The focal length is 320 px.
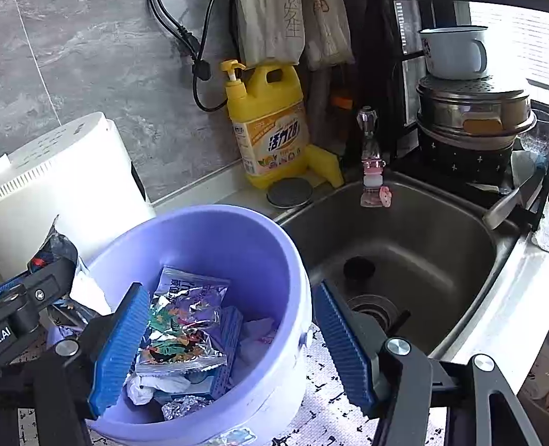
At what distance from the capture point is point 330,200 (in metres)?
0.551

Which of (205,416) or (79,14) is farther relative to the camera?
(79,14)

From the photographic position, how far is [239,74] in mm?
487

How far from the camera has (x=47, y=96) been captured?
360 mm

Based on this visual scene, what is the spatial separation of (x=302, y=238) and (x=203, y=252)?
283mm

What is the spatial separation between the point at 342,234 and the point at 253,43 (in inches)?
14.86

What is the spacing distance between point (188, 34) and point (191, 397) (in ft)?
1.631

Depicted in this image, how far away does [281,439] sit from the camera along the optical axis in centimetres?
24.9

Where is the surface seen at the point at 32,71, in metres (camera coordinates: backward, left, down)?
(-0.328, 0.352, -0.224)

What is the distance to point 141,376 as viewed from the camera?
225mm

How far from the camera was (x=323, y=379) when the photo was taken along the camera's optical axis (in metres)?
0.291

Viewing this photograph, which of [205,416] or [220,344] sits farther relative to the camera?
[220,344]

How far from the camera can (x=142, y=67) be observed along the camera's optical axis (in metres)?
0.432

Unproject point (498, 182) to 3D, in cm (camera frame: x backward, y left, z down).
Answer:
(-44.5, -39.0, -6.0)

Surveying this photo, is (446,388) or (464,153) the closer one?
(446,388)

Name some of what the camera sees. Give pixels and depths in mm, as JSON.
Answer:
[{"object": "colourful foil packet", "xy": [182, 334], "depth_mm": 249}, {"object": "steel sink", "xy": [411, 240], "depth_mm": 561}]

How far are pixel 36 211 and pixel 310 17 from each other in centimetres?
52.2

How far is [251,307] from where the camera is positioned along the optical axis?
300 millimetres
